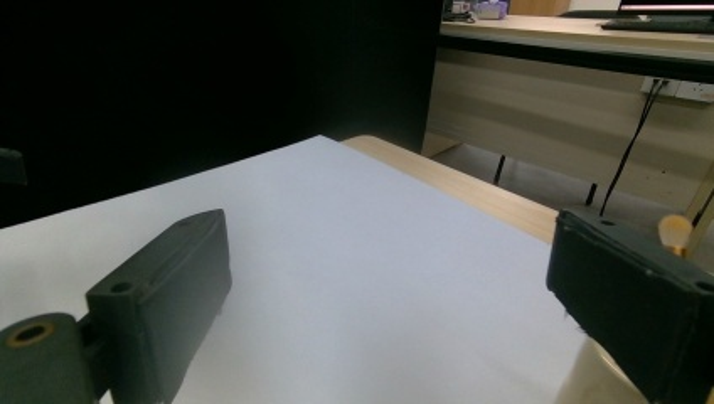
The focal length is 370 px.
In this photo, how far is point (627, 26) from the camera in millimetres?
1256

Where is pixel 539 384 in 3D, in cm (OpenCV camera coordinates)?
(11.9, 11.9, 23.6)

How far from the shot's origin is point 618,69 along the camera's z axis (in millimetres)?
847

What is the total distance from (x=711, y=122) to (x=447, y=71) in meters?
0.89

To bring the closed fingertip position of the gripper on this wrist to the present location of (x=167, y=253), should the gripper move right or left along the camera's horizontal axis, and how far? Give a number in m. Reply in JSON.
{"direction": "left", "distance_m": 0.045}

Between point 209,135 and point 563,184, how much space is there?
1.70 metres

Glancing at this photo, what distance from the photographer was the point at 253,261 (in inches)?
13.52

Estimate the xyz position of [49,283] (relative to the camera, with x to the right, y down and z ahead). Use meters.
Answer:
(-0.270, 0.073, 0.319)

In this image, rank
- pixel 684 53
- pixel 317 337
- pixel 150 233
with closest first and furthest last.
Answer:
pixel 317 337
pixel 150 233
pixel 684 53

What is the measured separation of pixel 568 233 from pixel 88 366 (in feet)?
0.32

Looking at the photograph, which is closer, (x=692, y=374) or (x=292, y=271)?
(x=692, y=374)

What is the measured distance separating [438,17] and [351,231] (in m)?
1.09

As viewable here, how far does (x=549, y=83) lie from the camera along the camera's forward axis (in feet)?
4.29

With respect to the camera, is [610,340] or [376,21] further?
[376,21]

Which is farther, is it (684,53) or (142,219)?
(684,53)

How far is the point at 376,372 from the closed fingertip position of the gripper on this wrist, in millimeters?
172

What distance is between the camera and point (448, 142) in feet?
7.11

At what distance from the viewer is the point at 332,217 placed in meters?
0.40

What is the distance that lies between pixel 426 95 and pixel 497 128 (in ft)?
1.27

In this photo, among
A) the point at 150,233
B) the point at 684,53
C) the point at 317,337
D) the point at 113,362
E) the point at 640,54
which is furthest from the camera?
the point at 684,53

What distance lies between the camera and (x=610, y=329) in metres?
0.07

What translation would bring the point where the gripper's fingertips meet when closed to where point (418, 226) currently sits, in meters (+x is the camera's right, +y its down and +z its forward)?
(0.057, 0.020, 0.278)

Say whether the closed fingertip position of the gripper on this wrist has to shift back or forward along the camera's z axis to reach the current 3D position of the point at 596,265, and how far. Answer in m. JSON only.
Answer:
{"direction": "back", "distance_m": 0.036}

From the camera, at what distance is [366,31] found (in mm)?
1039

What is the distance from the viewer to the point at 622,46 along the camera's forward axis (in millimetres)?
1040

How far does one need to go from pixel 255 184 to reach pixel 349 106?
2.276 feet

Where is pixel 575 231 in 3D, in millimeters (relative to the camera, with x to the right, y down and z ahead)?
(50, 7, 83)
